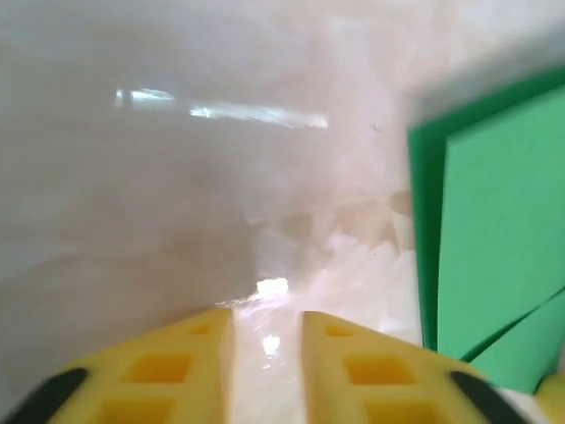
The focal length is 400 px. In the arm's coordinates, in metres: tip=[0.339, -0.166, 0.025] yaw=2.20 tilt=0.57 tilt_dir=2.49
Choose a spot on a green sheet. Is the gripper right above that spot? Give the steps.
Green sheet: at (521, 168)
Going straight down, the gripper lands at: (247, 307)
Gap right in the image ≈ 0.109 m
Gap up in the image ≈ 0.023 m
Image right, in the arm's axes = (cos(yaw), sin(yaw)) = (cos(2.20), sin(2.20)) = (-0.589, 0.808)
Image up, in the arm's axes = (-sin(yaw), cos(yaw)) = (-0.808, -0.589)
Move = gap right · image right + gap up · image up = 0.109 · (-0.589, 0.808) + 0.023 · (-0.808, -0.589) = (-0.083, 0.075) m
Goal = tip + move = (0.339, -0.166) + (-0.083, 0.075) = (0.256, -0.091) m
Distance to move = √((-0.083)² + 0.075²) = 0.112 m
Lined up (within 0.02 m)? 0.112 ≥ 0.02, so no
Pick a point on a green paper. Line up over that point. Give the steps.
Green paper: at (526, 353)
Going straight down, the gripper lands at: (247, 307)
Gap right in the image ≈ 0.148 m
Gap up in the image ≈ -0.075 m
Image right, in the arm's axes = (cos(yaw), sin(yaw)) = (cos(2.20), sin(2.20)) = (-0.589, 0.808)
Image up, in the arm's axes = (-sin(yaw), cos(yaw)) = (-0.808, -0.589)
Move = gap right · image right + gap up · image up = 0.148 · (-0.589, 0.808) + (-0.075) · (-0.808, -0.589) = (-0.027, 0.164) m
Goal = tip + move = (0.339, -0.166) + (-0.027, 0.164) = (0.312, -0.002) m
Distance to move = √((-0.027)² + 0.164²) = 0.166 m
Lined up before the move (within 0.02 m)? 0.166 ≥ 0.02, so no
